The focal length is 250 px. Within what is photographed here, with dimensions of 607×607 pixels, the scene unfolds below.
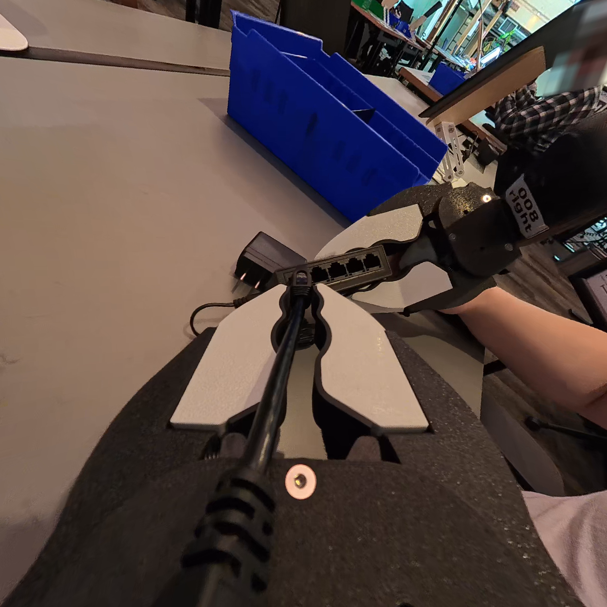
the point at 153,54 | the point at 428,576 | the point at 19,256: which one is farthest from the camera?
the point at 153,54

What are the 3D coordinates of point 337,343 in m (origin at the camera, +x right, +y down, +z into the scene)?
(0.012, 0.014, 0.089)

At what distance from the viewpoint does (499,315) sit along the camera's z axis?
0.952ft

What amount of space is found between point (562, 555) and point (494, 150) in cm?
155.9

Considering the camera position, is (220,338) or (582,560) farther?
(582,560)

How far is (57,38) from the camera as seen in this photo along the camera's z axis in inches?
11.50

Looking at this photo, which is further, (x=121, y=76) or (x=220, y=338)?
(x=121, y=76)

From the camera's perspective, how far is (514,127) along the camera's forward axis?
4.960ft

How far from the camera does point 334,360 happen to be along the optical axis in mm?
82

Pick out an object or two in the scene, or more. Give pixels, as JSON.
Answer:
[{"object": "ethernet cord", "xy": [282, 354]}]

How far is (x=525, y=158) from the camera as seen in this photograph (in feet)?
5.359

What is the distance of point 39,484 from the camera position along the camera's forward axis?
0.115 m

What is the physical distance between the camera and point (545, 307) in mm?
2451

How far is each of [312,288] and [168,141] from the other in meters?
0.274

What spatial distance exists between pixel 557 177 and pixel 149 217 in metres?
0.279

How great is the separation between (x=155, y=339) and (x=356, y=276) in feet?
0.460

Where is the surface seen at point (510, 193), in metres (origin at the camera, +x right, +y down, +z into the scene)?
(0.149, -0.079, 0.183)

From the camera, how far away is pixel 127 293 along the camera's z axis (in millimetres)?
175
